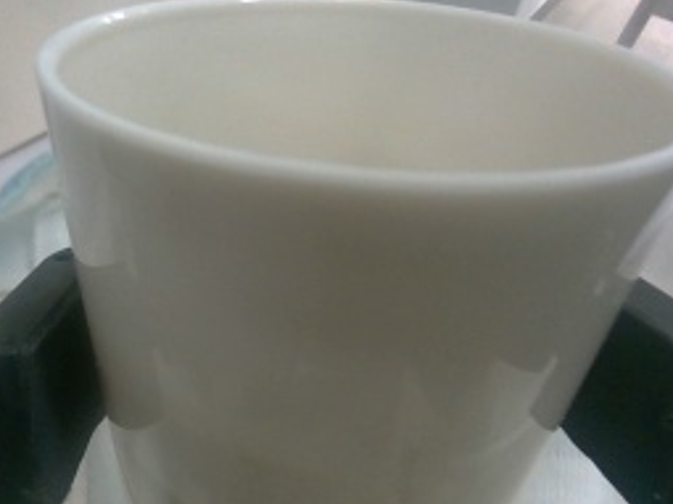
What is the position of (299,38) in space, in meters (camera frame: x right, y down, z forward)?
(-0.005, -0.031, 0.082)

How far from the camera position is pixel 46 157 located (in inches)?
6.29

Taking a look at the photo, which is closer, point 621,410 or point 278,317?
point 278,317

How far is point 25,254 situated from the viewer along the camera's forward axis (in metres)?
0.17

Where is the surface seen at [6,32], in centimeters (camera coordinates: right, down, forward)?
(-14.3, -9.5, 23.1)

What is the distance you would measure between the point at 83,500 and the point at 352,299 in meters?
0.16

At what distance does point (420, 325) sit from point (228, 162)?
20mm

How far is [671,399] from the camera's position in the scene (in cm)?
7.5

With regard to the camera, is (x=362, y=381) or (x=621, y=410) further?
(x=621, y=410)

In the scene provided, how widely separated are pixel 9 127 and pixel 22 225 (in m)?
0.12

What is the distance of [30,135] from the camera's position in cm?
27.2

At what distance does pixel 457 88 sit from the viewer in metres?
0.08

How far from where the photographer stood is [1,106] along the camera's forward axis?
248 mm

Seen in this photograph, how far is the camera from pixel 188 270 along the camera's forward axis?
45mm

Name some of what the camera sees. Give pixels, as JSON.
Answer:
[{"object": "cup", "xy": [370, 270]}]

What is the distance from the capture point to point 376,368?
0.05 metres
